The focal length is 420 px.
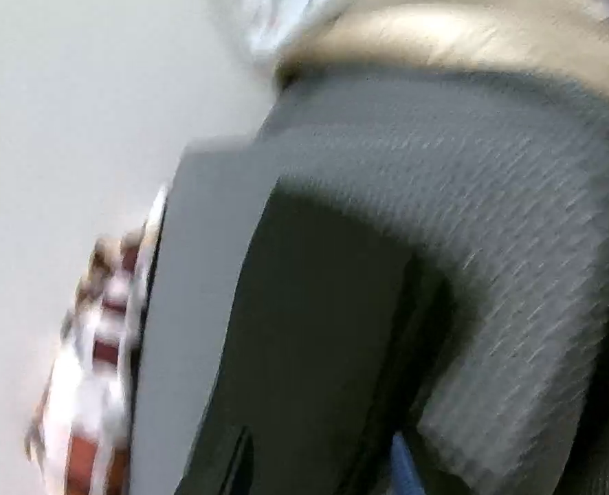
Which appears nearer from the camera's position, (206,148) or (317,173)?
(317,173)

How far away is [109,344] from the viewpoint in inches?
20.72

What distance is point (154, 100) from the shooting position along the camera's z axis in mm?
630

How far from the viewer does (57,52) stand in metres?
0.54

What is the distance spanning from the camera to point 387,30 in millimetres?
262

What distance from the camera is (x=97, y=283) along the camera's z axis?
2.010 ft

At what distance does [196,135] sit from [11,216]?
33.0 centimetres

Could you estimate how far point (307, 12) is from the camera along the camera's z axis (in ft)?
1.49

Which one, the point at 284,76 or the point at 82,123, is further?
the point at 82,123

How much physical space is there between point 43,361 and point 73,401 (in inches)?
5.86

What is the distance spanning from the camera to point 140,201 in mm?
648

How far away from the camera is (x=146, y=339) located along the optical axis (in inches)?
20.89

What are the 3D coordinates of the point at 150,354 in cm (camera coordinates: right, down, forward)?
(-19.1, 12.6, 48.6)

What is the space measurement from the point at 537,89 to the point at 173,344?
14.41 inches

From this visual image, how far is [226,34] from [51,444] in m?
0.72

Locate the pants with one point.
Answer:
(317, 303)

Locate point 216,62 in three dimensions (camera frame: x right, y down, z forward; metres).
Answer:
(-0.147, -0.317, 0.659)

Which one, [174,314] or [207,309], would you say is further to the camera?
[174,314]
